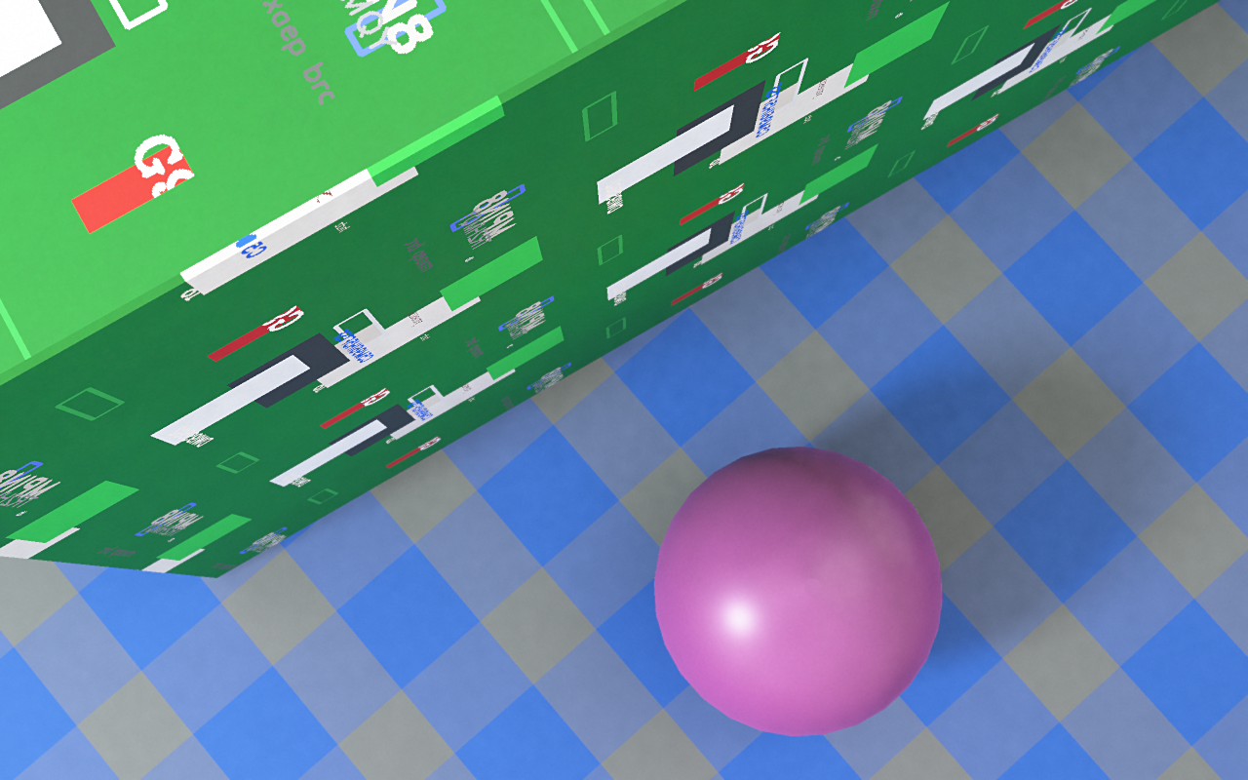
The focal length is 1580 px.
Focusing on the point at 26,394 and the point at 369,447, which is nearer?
the point at 26,394

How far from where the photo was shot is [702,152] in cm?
23.2

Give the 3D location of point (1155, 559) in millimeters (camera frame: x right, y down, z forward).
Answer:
(115, 37, 343)

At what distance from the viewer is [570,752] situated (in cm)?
33.8

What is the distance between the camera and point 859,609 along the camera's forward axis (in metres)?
0.287

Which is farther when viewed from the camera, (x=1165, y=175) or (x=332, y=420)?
(x=1165, y=175)

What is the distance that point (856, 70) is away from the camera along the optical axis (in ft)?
0.777

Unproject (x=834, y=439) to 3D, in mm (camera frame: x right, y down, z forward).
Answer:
(46, 11, 347)

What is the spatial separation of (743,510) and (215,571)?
0.117 metres

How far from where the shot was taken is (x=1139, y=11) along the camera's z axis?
317mm

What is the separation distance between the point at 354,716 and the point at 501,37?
207 mm

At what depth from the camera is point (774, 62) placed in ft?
0.686

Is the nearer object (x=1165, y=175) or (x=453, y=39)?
(x=453, y=39)

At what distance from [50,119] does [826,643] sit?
0.171 metres

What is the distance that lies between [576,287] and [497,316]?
0.060 feet

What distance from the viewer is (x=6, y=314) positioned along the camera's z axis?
6.44 inches

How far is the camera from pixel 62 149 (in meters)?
0.166

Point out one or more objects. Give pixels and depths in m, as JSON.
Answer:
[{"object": "ball", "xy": [798, 591], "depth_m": 0.286}]
